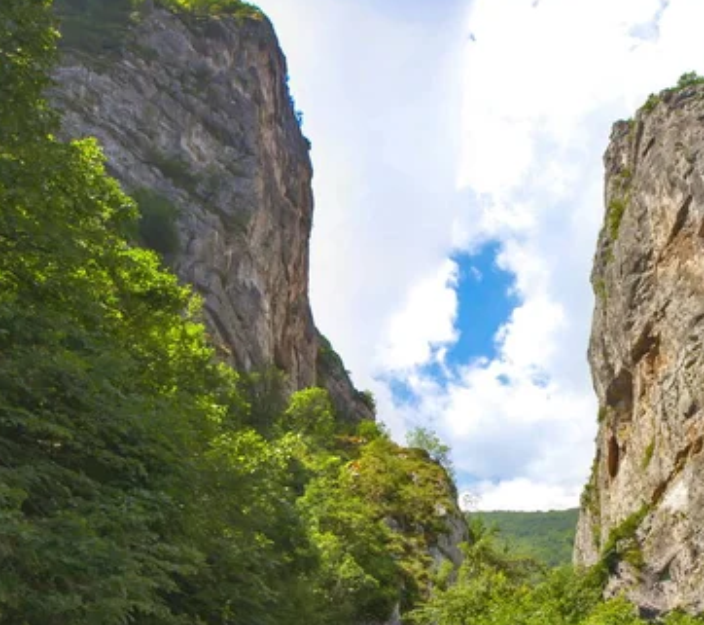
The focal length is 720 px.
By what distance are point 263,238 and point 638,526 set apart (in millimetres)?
33223

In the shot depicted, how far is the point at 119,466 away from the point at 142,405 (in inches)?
71.2

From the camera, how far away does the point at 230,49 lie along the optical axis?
6423cm

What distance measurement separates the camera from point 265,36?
6914 cm

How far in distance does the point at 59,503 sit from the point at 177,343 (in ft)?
37.9

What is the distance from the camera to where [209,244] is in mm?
47286

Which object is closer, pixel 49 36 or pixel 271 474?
pixel 49 36

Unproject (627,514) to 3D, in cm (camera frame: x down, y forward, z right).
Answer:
(1400, 4819, 1902)

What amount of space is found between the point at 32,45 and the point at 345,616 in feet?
88.3

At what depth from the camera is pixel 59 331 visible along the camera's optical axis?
35.4 feet

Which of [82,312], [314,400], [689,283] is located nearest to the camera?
[82,312]

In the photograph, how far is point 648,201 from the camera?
52876mm

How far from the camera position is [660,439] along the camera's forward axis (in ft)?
147

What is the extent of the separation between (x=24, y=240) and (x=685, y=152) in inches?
1888

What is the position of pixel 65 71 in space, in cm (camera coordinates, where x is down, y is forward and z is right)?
(-1489, 4714, -1764)

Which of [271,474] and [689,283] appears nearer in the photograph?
[271,474]

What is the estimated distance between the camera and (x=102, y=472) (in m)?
11.1

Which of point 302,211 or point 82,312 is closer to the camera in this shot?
point 82,312

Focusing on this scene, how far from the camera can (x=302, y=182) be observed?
239 feet

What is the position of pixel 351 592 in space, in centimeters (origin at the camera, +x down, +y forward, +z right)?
(1284, 3288, -1)

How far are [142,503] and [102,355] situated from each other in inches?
91.8

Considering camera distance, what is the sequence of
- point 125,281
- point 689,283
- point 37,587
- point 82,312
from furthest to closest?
point 689,283 → point 125,281 → point 82,312 → point 37,587

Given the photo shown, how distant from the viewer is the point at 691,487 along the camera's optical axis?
1543 inches
